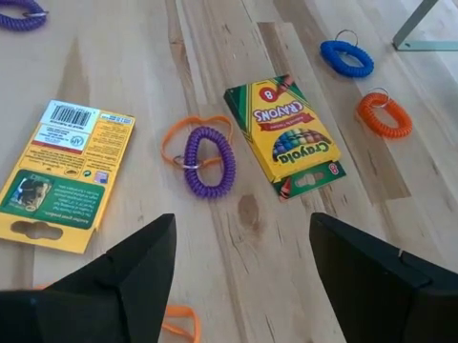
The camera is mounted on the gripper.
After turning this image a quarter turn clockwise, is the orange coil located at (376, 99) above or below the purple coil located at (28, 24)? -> below
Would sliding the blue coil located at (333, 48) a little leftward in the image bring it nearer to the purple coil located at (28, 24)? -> yes
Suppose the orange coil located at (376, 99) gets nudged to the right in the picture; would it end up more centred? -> no
